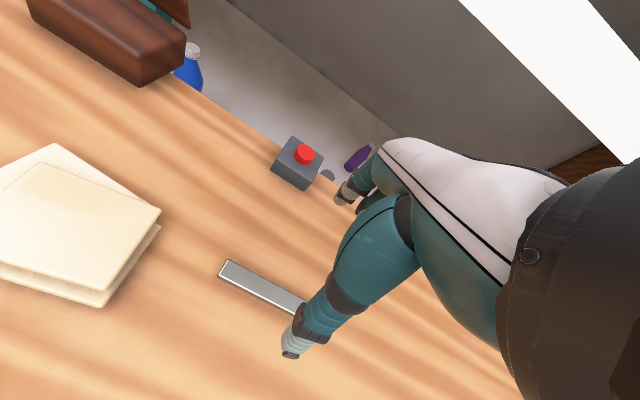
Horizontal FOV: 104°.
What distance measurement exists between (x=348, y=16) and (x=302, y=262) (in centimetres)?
116.5

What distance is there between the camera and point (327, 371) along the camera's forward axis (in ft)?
0.874

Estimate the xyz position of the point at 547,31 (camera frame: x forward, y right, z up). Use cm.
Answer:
(20.9, 19.0, 14.1)

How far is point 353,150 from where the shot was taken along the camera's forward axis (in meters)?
1.061

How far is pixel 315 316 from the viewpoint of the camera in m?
0.118

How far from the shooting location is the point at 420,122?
1.312 m

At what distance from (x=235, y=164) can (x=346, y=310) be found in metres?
0.275

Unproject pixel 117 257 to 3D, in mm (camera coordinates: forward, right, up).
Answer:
(204, -166, -47)

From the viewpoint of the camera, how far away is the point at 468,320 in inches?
2.39

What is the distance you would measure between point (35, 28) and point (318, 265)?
0.431 metres

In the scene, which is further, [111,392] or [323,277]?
[323,277]

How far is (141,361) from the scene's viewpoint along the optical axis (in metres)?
0.200

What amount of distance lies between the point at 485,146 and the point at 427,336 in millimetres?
1273

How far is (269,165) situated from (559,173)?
151.8cm

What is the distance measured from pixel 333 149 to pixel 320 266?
0.733m

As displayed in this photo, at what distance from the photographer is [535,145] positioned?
1.226 meters

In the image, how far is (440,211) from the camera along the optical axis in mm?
69

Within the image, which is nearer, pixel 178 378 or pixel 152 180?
pixel 178 378

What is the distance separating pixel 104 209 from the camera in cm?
21.6

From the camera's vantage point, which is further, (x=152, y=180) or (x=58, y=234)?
(x=152, y=180)

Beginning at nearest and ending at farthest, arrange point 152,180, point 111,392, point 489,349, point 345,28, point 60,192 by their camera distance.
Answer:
point 111,392 < point 60,192 < point 152,180 < point 489,349 < point 345,28

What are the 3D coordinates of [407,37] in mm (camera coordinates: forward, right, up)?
(1068, 374, 695)

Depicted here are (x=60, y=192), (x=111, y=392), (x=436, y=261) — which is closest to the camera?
(x=436, y=261)
